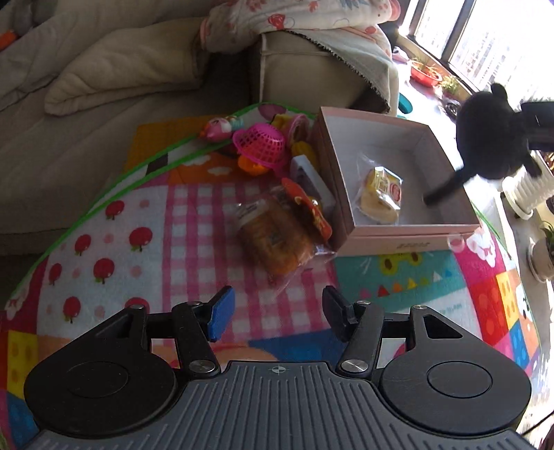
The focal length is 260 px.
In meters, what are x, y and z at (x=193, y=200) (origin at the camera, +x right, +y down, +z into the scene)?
(-0.105, -0.036, 0.312)

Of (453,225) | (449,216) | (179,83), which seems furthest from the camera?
(179,83)

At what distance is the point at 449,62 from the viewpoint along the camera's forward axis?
5.945 ft

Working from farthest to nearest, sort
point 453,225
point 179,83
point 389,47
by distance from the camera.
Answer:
1. point 179,83
2. point 389,47
3. point 453,225

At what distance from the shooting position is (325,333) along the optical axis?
0.253 m

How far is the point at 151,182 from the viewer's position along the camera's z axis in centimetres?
31.8

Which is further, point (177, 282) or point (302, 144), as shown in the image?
point (302, 144)

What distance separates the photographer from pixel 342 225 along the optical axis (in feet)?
0.864

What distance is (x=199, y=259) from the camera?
0.276m

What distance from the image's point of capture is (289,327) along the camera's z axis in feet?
0.830

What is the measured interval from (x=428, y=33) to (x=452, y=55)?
0.468 meters

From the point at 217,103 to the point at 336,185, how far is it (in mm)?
401

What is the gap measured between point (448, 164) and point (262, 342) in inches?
13.84

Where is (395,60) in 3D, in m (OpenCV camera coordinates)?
(1.212, -1.731, 2.032)

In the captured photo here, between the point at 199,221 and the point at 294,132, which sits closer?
the point at 199,221

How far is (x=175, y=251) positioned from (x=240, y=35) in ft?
1.271

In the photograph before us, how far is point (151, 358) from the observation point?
0.197ft

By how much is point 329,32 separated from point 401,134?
23.0 cm

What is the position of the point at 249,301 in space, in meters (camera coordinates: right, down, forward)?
(-0.029, 0.076, 0.263)

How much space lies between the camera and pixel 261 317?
0.839ft

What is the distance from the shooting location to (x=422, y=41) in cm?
203.6

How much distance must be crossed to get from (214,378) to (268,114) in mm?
418

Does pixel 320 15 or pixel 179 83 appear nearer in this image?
pixel 320 15
